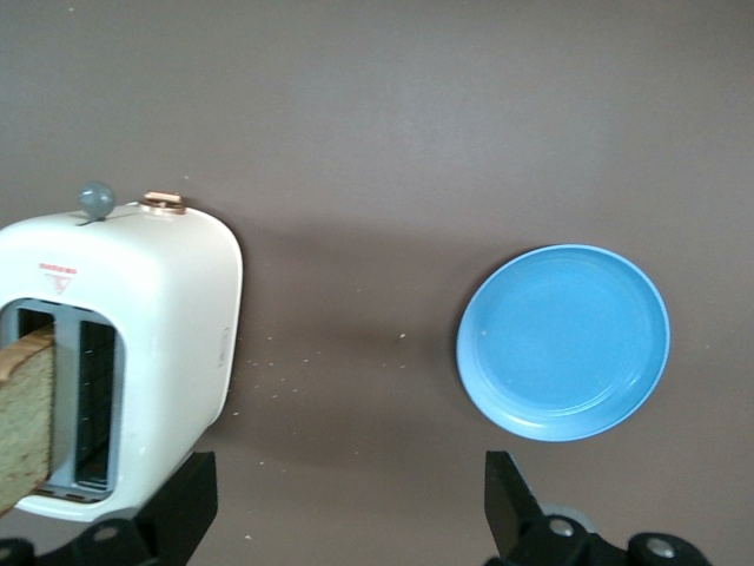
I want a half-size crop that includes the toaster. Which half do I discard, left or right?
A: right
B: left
A

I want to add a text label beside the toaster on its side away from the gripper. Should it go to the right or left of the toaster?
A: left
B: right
A

